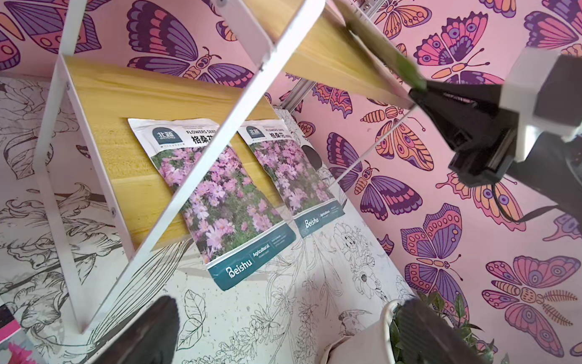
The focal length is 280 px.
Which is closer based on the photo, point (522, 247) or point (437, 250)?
point (522, 247)

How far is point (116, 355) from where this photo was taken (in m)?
0.073

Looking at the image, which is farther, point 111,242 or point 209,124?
point 111,242

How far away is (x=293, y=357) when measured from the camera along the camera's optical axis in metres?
0.439

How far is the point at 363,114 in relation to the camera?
83.6 cm

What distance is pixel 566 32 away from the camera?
544 millimetres

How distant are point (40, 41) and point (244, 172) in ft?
1.216

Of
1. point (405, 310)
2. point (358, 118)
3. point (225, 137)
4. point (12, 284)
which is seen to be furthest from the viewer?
point (358, 118)

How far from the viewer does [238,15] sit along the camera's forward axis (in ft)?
0.396

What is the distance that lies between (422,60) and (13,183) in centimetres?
82.6

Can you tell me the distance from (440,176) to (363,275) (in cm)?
31.9

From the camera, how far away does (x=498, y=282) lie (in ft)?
2.299

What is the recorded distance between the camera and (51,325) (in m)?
0.286

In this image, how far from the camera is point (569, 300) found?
0.630m

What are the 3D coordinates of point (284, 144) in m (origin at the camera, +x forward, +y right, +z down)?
(0.407, -0.010, -0.053)

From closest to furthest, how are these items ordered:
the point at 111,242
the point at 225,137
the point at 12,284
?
the point at 225,137, the point at 12,284, the point at 111,242

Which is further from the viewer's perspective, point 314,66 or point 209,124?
point 209,124

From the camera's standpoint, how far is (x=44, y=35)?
394 mm

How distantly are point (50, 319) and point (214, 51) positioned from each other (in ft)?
1.672

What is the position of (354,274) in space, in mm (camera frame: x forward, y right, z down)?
(651, 141, 189)

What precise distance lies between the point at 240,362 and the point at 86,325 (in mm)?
182

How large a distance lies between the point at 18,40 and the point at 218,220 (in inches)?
15.83

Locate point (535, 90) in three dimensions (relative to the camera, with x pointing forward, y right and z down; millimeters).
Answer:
(173, 155, -54)
